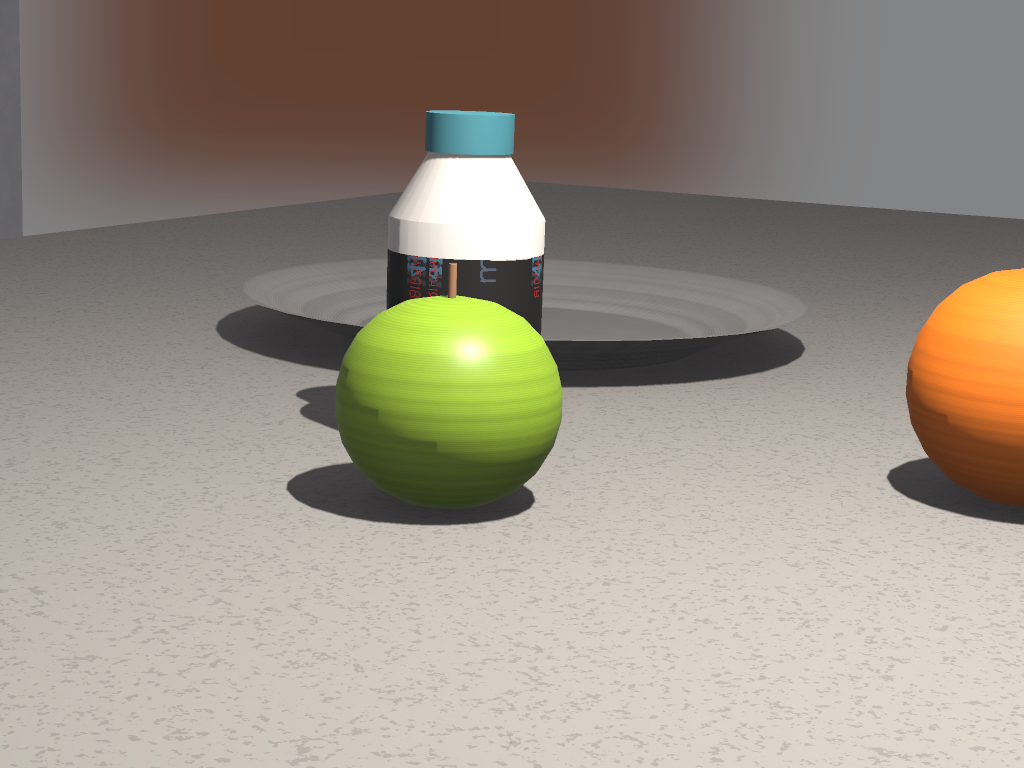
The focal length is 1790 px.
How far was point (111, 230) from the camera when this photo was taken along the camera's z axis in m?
1.23

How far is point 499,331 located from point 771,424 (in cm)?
19.1

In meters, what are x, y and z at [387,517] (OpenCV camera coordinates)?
(-0.037, 0.039, 0.527)

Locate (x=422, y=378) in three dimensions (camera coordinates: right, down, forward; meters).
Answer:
(-0.025, -0.002, 0.507)

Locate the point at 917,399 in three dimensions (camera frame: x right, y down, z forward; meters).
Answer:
(0.127, 0.005, 0.559)

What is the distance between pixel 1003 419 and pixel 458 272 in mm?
179

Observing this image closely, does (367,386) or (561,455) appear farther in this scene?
(561,455)

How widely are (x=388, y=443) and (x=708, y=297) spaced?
41.8 cm

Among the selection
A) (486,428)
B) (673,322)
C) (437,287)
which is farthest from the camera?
(673,322)

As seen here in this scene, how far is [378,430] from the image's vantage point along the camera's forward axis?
20.20 inches

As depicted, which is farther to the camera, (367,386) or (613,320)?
(613,320)

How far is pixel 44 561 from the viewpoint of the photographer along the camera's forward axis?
0.47 meters

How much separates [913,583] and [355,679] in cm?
16.7

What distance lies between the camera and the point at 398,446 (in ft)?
1.68

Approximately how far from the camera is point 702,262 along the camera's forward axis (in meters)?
1.17

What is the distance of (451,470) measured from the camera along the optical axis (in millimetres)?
513

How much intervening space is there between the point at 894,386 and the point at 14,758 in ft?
1.63

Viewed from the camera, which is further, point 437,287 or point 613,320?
point 613,320

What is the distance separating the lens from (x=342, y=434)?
0.53m

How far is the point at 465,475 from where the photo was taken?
1.687 ft

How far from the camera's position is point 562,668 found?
1.333ft

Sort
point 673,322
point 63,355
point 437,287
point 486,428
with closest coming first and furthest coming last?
point 486,428, point 437,287, point 63,355, point 673,322

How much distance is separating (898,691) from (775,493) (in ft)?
0.58
